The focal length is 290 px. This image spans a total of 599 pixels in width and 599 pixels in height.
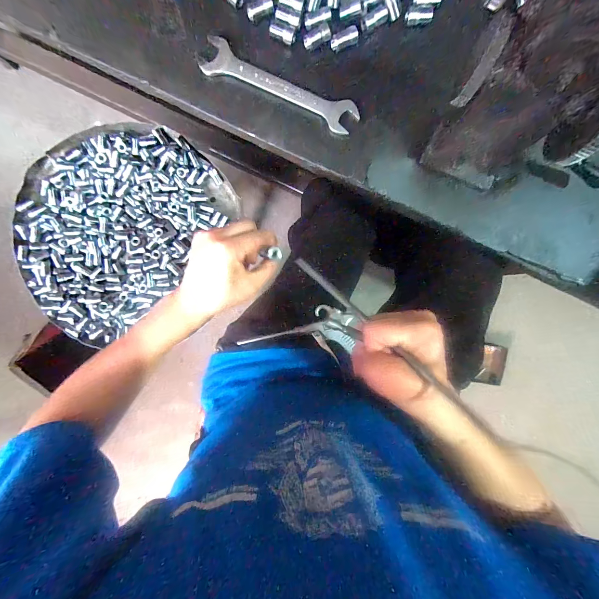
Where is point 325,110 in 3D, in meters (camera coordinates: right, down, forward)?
(0.028, -0.201, 0.310)

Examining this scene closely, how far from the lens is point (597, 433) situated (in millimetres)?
1206

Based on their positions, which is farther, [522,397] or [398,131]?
[522,397]

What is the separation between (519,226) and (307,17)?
318mm

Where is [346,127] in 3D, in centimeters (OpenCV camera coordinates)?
(5.1, -18.5, 31.3)

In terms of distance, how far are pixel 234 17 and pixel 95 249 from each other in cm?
41.7

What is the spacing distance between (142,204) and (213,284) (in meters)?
0.338

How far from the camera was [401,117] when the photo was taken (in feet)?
1.009

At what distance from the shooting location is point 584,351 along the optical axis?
1160mm

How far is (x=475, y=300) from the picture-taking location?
36.5cm

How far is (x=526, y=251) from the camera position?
0.333 metres

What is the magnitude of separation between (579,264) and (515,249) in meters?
0.077

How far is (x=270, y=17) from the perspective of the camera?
299 mm

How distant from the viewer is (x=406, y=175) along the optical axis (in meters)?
0.321

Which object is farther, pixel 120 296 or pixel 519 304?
pixel 519 304

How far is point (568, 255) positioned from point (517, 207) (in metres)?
0.085

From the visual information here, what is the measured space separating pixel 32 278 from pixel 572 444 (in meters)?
1.987

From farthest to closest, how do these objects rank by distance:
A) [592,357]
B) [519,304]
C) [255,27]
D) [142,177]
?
[519,304], [592,357], [142,177], [255,27]

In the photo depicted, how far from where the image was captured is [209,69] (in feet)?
1.016

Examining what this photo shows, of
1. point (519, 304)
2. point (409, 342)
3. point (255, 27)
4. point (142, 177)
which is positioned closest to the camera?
point (409, 342)

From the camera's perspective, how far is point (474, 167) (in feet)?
1.010

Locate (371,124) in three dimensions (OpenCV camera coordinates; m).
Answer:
(0.077, -0.187, 0.311)

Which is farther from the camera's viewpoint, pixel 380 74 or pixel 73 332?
pixel 73 332
